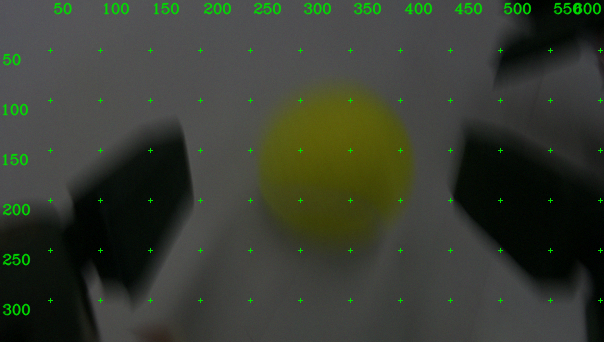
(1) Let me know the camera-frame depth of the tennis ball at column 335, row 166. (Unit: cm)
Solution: 11cm
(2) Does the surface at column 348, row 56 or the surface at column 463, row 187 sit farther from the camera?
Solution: The surface at column 348, row 56
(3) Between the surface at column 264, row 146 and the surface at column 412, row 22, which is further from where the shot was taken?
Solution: The surface at column 412, row 22
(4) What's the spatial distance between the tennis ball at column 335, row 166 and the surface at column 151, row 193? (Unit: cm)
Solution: 6cm
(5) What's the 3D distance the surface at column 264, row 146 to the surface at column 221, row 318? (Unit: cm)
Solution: 8cm
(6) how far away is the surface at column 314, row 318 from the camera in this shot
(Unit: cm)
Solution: 14cm
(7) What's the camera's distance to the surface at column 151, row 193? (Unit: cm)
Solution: 8cm
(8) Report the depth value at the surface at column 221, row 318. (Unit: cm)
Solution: 13cm
